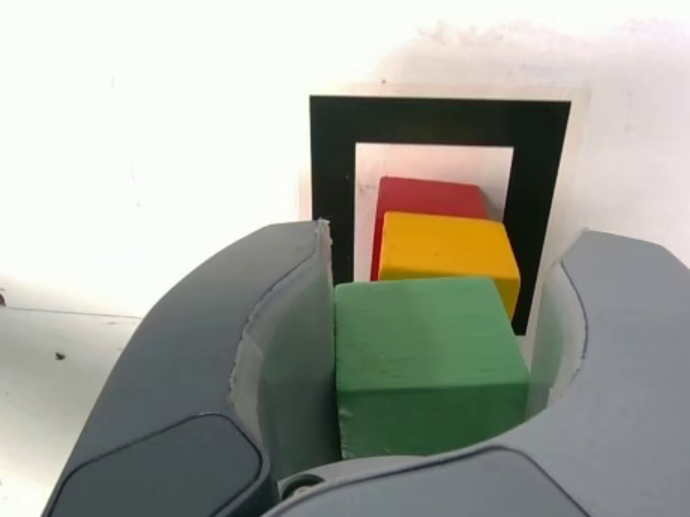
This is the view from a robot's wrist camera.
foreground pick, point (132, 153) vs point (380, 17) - Point (380, 17)
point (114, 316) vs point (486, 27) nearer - Point (486, 27)
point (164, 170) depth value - 24.9 cm
